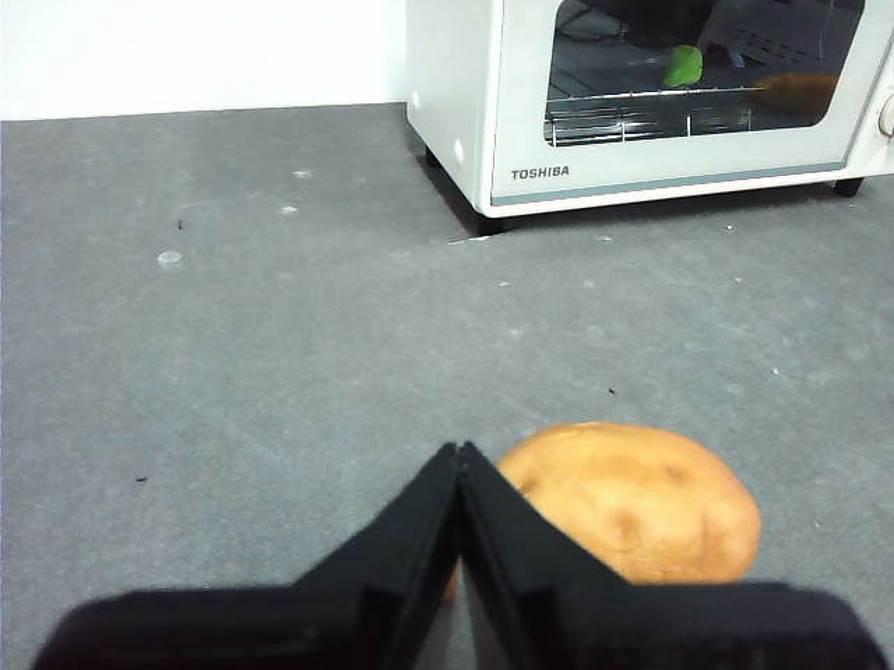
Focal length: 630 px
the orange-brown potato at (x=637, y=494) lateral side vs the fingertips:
Right
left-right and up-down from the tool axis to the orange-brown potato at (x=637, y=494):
Right 5.3 centimeters, down 4.1 centimeters
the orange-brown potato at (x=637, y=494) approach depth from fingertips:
5.7 centimeters
